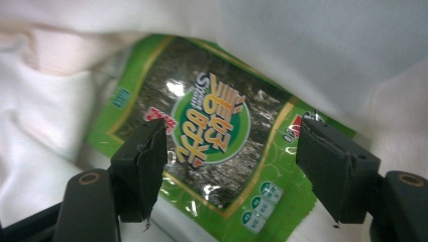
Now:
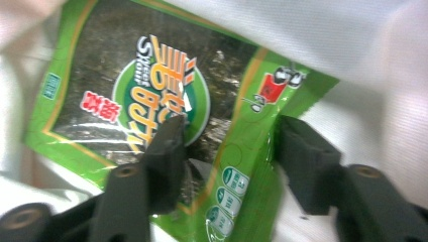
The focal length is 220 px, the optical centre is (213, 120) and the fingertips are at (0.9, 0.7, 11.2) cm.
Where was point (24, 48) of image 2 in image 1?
[103, 66]
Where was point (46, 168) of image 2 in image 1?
[98, 164]
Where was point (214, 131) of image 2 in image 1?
[251, 151]
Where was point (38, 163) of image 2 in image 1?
[92, 159]
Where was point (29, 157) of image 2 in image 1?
[86, 152]
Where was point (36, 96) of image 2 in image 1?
[106, 104]
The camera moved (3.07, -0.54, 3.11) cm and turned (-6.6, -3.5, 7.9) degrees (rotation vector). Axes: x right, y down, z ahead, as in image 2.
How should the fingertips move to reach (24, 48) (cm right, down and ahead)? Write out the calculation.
Same point in image 1: (103, 66)
Lens distortion: small
Corrected for the turn = (103, 66) rotated by (6.6, 3.5, -7.9) degrees = (108, 55)
Parallax in x = 108 − 24 = 84 px
Pixels from centre = 108 − 213 = -105 px
Depth = (focal length × move right − pixels from centre × move ahead) ÷ parallax = (220 × 3.07 − (-105) × 3.11) ÷ 84 = (675.4 − (-326.55)) ÷ 84 = 1001.95 ÷ 84 = 11.9 cm
Right of the camera = (x − centre x) × depth ÷ focal length = (24 − 213) × 11.9 ÷ 220 = -10.2 cm
Down from the camera = (y − centre y) × depth ÷ focal length = (48 − 120) × 11.9 ÷ 220 = -3.9 cm
Offset = (right, down, depth) − fingertips = (-10.2, -3.9, 11.9) − (0.9, 0.7, 11.2) = (-11.1, -4.6, 0.7) cm
If I closed now, would that point be between the fingertips? no
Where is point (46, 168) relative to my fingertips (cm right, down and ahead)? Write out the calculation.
Same point in image 1: (98, 164)
Lens distortion: small
Corrected for the turn = (98, 164) rotated by (6.6, 3.5, -7.9) degrees = (122, 151)
Parallax in x = 122 − 46 = 76 px
Pixels from centre = 122 − 213 = -91 px
Depth = (focal length × move right − pixels from centre × move ahead) ÷ parallax = (220 × 3.07 − (-91) × 3.11) ÷ 76 = (675.4 − (-283.01)) ÷ 76 = 958.41 ÷ 76 = 12.6 cm
Right of the camera = (x − centre x) × depth ÷ focal length = (46 − 213) × 12.6 ÷ 220 = -9.6 cm
Down from the camera = (y − centre y) × depth ÷ focal length = (168 − 120) × 12.6 ÷ 220 = 2.7 cm
Offset = (right, down, depth) − fingertips = (-9.6, 2.7, 12.6) − (0.9, 0.7, 11.2) = (-10.5, 2.0, 1.4) cm
If I closed now, would that point be between the fingertips? no
